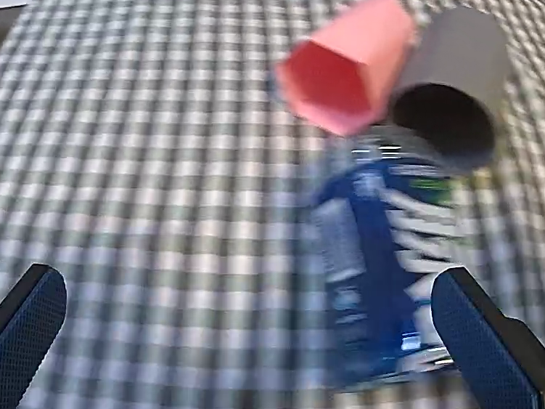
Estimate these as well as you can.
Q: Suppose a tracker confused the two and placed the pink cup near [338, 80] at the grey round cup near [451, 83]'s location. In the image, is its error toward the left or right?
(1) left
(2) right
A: (2)
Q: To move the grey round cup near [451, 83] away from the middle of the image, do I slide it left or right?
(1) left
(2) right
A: (2)
